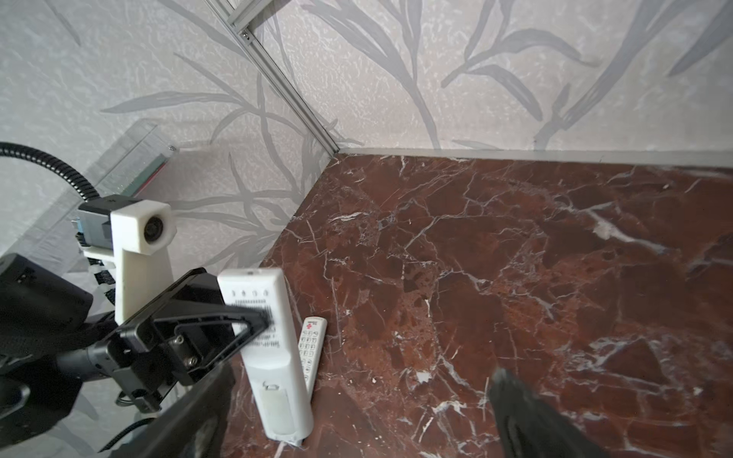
In this image, the depth of the back cover at column 276, row 405 is roughly 23.5 cm.
From the camera's viewpoint, the closer of the point at column 253, row 319 and the point at column 413, row 29 is the point at column 253, row 319.
The point at column 92, row 221 is at a depth of 17.5 cm.
Measured from the camera, the farther of the point at column 69, row 215 and the point at column 552, row 308 is the point at column 69, row 215.
The camera is separated from the point at column 331, row 154 by 87.3 cm.
The 3D distance between the back cover at column 276, row 405 and the point at column 92, row 221 comes to 19.7 cm.
The point at column 331, row 154 lies at a distance from the point at column 413, row 29 of about 49.3 cm.
